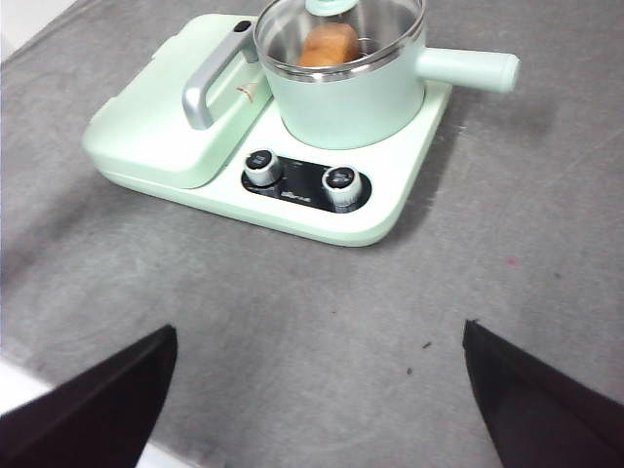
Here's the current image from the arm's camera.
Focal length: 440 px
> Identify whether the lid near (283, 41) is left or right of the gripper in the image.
Left.
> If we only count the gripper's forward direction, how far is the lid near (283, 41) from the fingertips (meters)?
0.358 m.
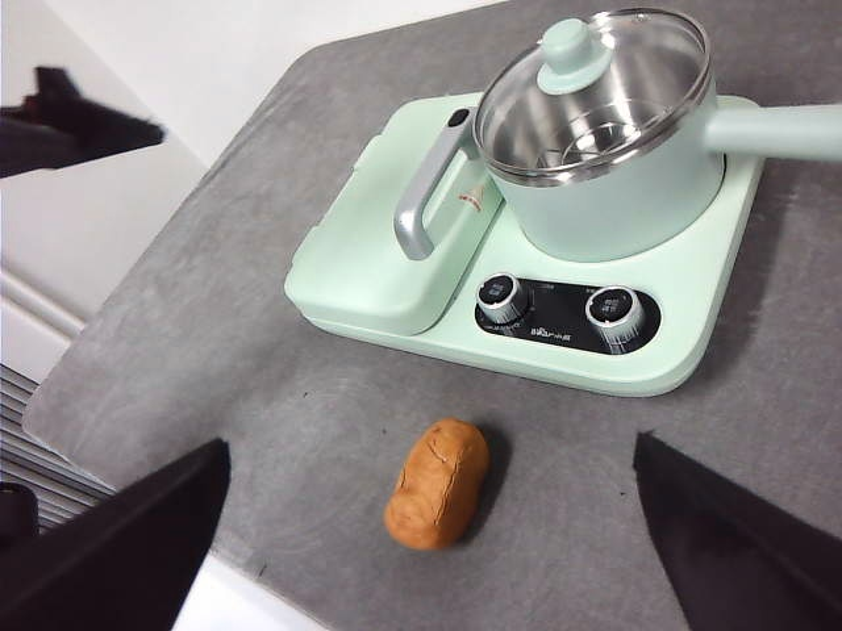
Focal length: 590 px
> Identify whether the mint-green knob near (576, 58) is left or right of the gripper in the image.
Right.
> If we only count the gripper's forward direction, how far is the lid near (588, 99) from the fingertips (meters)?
0.309 m.
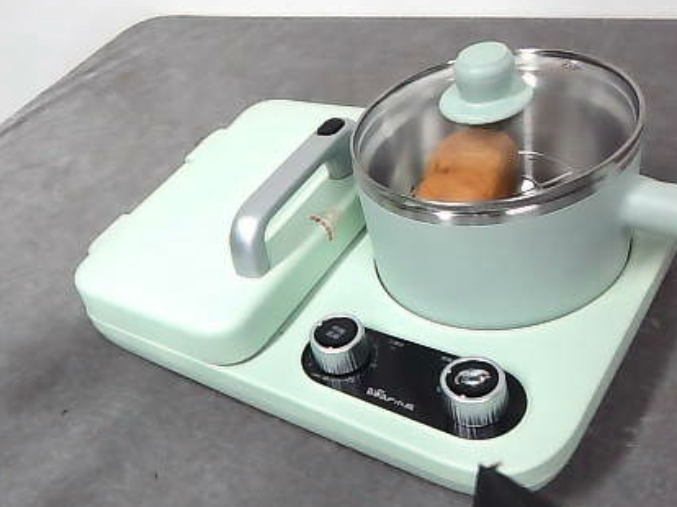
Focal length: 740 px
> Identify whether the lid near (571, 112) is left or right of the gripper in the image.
Right.
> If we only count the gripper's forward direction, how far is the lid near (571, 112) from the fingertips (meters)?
0.335 m.
